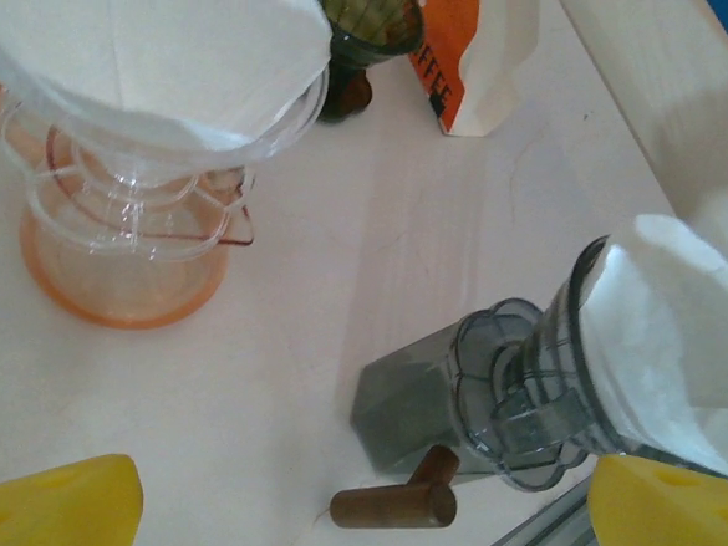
required lateral move for the orange-based dripper at 121,249	Left.
hand lateral shift for the orange-and-white coffee bag at 476,62	9.5 centimetres right.
the orange-based dripper at 121,249 forward distance from tips along the gripper's axis	11.3 centimetres.
tool tip to the dark green cup at 370,25	37.5 centimetres.
the brown wooden handle at 395,504 L/R of the fingertips	Right.
tool tip to the brown wooden handle at 395,504 along axis	9.1 centimetres.
hand-cam up/down offset from the gripper's centerline to the orange-based dripper at 121,249	0.6 centimetres up.
